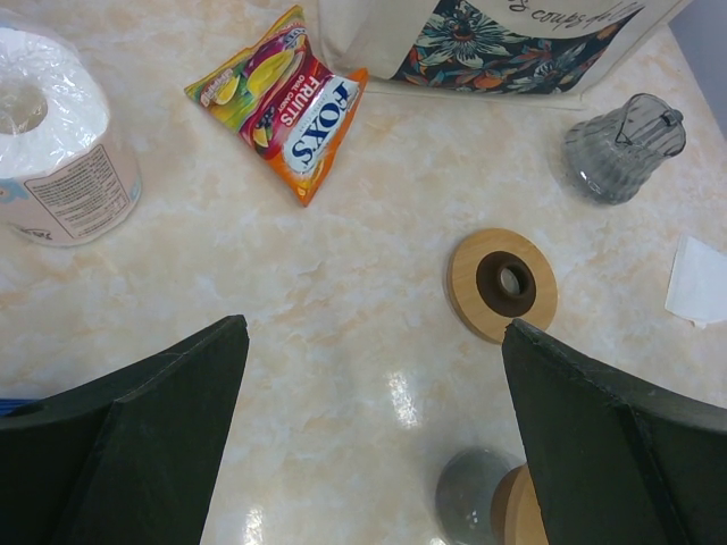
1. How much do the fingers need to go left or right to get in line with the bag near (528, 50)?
right: 13.9 centimeters
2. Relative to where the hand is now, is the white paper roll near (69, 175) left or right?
left
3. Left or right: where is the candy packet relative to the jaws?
left
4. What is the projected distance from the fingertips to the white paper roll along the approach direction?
about 13.7 centimeters
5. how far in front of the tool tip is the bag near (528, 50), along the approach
about 32.9 centimeters
